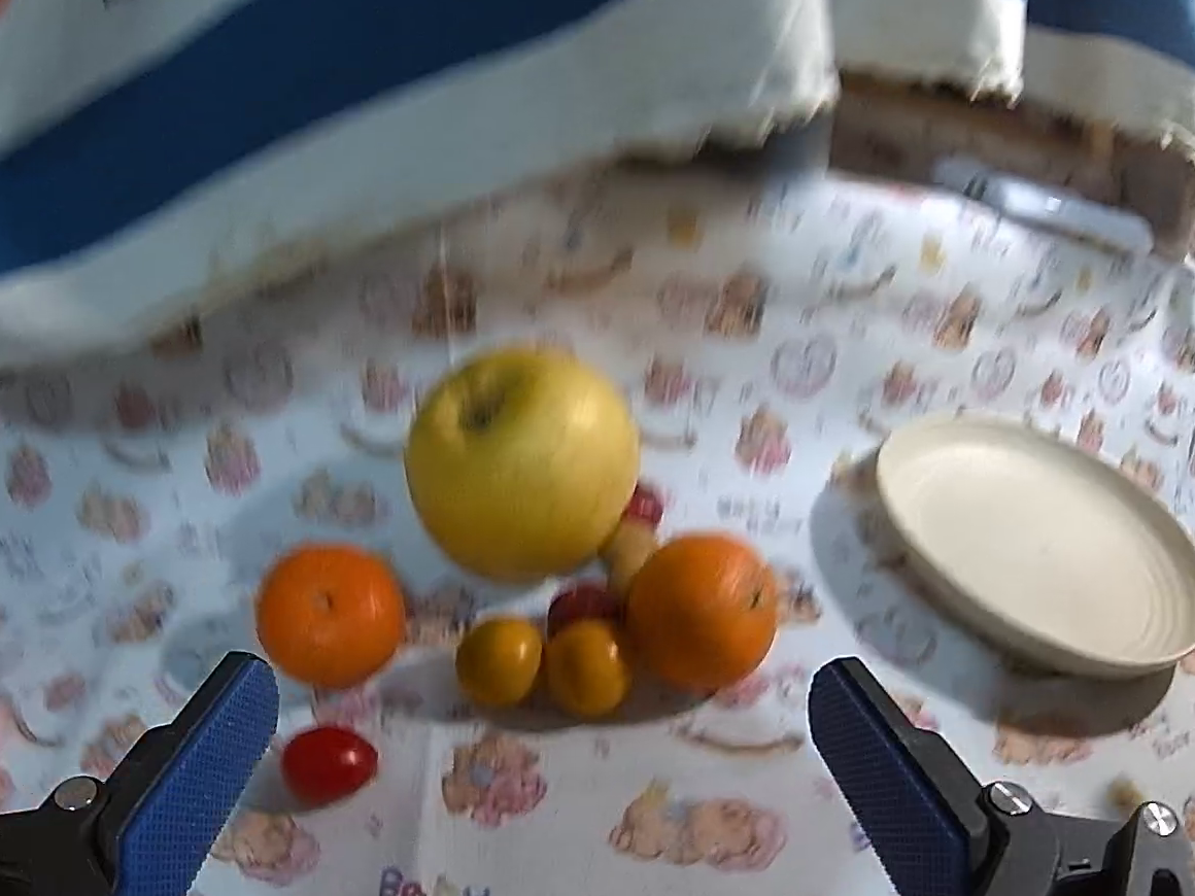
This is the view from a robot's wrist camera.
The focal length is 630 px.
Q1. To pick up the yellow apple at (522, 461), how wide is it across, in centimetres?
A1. 8.2 cm

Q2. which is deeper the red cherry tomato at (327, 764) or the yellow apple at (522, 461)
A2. the yellow apple

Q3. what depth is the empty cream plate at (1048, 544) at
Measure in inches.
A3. 9.1 in

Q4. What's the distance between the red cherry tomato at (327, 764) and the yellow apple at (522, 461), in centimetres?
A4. 10.9 cm

